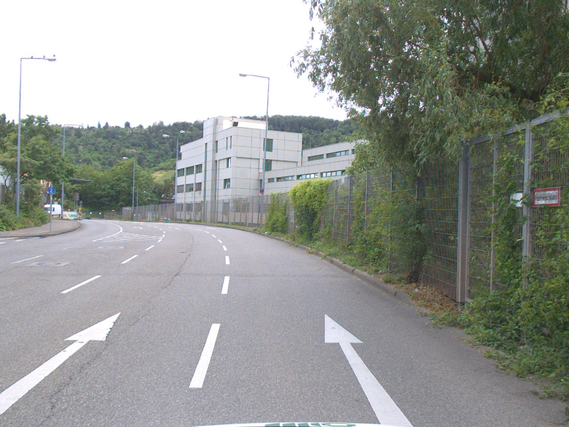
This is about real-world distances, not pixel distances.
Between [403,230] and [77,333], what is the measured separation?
697cm

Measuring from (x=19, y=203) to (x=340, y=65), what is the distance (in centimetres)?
4392

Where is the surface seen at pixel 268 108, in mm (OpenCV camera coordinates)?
(-1209, -7691, 44012)

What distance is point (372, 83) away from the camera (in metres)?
10.2

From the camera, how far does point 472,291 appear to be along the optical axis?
909 centimetres

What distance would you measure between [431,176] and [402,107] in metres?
1.64

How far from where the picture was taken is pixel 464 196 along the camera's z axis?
30.2ft

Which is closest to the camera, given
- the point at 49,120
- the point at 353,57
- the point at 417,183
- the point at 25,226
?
the point at 353,57

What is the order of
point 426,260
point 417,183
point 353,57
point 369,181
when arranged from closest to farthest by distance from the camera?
point 353,57, point 426,260, point 417,183, point 369,181

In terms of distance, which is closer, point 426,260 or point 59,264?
point 426,260

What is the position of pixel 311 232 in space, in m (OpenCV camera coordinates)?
(1.21, 0.82, 25.81)

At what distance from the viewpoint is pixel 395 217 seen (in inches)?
481

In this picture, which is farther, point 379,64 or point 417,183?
point 417,183

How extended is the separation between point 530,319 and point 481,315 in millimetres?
810

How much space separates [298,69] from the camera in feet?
34.8

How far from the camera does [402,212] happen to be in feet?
37.5

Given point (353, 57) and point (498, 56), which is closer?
point (353, 57)

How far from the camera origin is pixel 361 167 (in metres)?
18.8

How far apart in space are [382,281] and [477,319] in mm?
4425

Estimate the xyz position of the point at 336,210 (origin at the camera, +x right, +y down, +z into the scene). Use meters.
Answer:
(1.90, -0.11, 21.11)

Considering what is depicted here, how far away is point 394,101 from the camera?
11390 millimetres

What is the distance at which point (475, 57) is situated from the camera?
9.58 m

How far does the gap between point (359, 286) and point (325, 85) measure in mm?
4069
